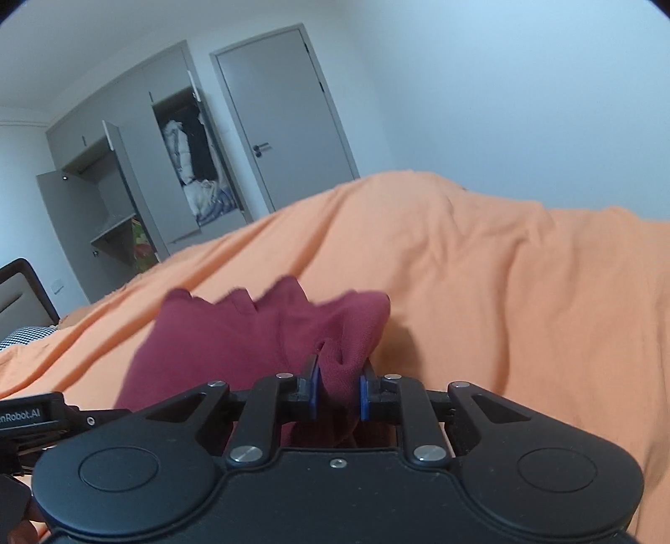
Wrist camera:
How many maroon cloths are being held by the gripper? One maroon cloth.
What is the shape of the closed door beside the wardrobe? The closed door is a tall rectangle.
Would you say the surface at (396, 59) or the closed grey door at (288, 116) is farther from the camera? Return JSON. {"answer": "closed grey door at (288, 116)"}
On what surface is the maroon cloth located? The maroon cloth is on a surface covered with an orange sheet, which appears to be a bed.
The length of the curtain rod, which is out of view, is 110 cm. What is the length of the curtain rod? The length of the curtain rod is 110 cm.
